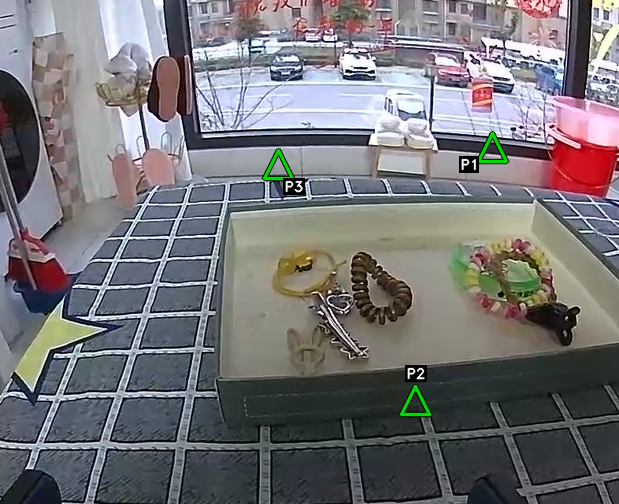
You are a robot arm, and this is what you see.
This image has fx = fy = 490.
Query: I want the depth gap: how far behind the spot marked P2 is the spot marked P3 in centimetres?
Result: 190.2 cm
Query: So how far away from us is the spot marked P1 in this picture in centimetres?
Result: 204.4 cm
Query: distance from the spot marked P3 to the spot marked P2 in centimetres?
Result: 196.8 cm
